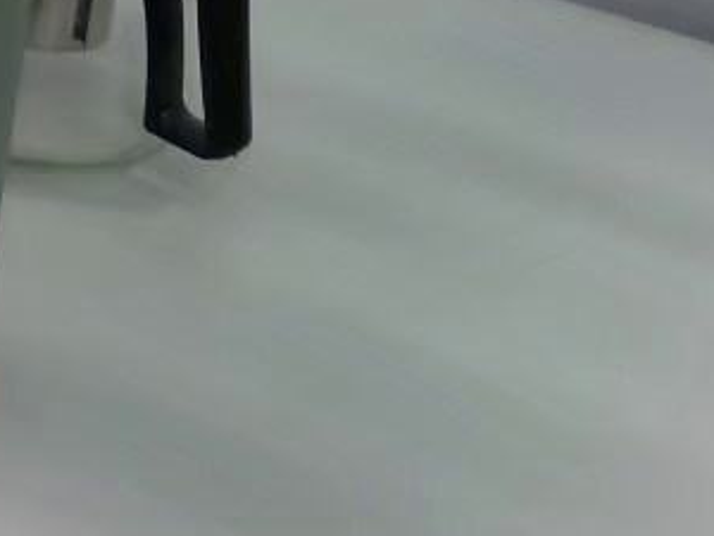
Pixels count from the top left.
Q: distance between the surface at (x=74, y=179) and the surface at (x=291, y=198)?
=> 8.3 cm
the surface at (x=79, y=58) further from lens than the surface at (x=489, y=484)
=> yes
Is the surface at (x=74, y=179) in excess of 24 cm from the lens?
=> yes
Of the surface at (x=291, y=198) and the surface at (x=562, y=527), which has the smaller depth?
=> the surface at (x=562, y=527)
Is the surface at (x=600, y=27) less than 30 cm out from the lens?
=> no
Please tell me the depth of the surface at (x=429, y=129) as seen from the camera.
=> 64.5 cm
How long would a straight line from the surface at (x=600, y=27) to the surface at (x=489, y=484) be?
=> 47.2 cm
